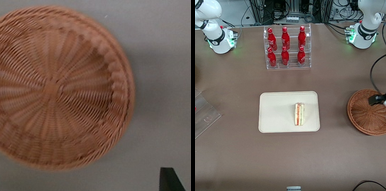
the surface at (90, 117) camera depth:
52.1 cm
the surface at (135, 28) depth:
48.4 cm
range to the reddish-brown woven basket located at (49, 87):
51.0 cm
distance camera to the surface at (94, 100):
51.1 cm
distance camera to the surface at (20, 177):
58.7 cm
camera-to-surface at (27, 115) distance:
52.9 cm
